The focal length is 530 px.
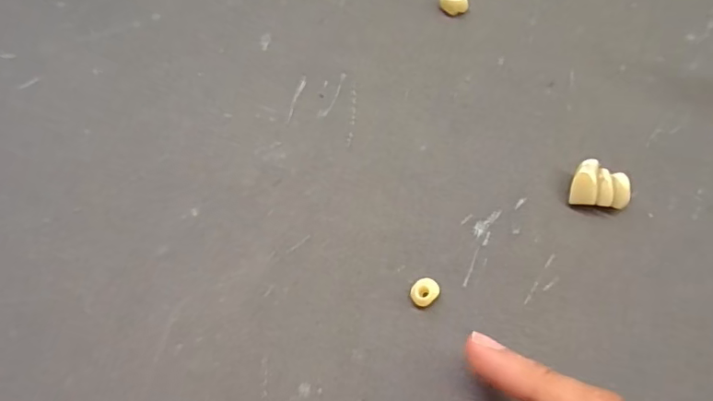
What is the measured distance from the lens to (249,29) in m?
0.21

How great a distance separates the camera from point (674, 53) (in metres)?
0.20

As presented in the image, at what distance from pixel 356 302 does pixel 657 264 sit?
9.6cm

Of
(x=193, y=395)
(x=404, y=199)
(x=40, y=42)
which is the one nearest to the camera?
(x=193, y=395)

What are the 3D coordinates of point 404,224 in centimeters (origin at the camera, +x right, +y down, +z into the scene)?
(1.6, 0.8, 17.6)

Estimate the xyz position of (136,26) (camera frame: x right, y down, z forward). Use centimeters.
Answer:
(-8.7, -6.9, 20.5)

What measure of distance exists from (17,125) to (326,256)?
124mm

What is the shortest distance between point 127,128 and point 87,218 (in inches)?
1.38

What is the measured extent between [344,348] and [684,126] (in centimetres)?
14.3

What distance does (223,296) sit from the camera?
0.546 feet

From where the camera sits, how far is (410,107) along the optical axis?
0.19m

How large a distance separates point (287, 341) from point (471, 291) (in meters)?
0.06

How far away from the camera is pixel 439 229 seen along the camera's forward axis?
0.572 feet

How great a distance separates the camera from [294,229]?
176 millimetres

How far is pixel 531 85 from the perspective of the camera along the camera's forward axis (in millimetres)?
192

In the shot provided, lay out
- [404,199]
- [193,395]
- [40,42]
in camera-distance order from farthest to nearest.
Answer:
[40,42] → [404,199] → [193,395]

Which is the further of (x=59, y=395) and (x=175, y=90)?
(x=175, y=90)

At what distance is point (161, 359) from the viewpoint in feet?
0.53

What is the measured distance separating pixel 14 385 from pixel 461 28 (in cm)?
19.6

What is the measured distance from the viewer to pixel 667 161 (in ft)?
0.60

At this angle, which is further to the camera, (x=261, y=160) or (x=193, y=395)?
(x=261, y=160)

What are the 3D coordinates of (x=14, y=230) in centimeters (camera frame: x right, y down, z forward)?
(-11.4, 1.0, 17.5)

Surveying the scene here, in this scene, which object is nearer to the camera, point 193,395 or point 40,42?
point 193,395
